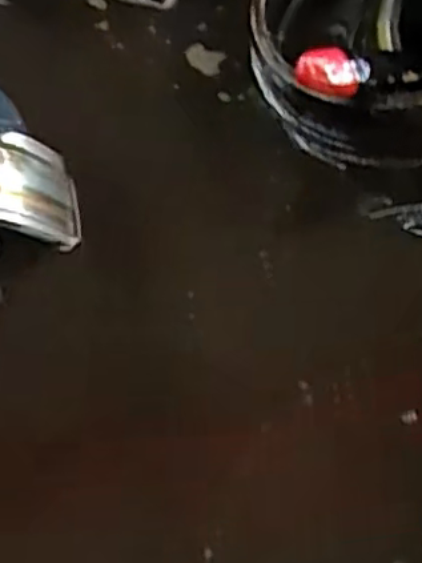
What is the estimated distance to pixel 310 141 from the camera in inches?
16.54

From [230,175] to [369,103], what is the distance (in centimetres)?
9.0

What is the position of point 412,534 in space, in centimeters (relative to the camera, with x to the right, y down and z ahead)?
(8.4, 10.5, 33.5)

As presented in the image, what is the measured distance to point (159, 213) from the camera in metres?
0.43

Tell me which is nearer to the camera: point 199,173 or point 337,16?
point 199,173

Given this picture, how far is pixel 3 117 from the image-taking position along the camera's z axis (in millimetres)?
389

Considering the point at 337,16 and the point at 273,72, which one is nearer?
the point at 273,72

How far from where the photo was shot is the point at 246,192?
42.4 cm

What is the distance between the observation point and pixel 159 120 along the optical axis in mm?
447

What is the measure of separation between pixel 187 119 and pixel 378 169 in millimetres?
111

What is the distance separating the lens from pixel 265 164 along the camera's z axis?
0.43 m

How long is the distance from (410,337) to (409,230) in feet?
0.18

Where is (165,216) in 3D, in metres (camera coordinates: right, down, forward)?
(-0.024, -0.035, 0.433)

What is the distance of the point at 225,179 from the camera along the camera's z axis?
43.1cm

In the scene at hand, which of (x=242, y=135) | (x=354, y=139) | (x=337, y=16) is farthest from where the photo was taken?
(x=337, y=16)

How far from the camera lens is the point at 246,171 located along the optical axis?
42.9 centimetres

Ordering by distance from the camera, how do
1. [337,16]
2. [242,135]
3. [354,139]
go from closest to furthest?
[354,139]
[242,135]
[337,16]

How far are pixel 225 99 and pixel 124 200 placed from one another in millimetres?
79

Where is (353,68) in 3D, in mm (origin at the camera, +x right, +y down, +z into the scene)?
(66, -98, 362)

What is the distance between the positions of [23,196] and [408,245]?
0.19 meters

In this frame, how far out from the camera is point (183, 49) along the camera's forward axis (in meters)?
0.45

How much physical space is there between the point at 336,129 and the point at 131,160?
4.68 inches
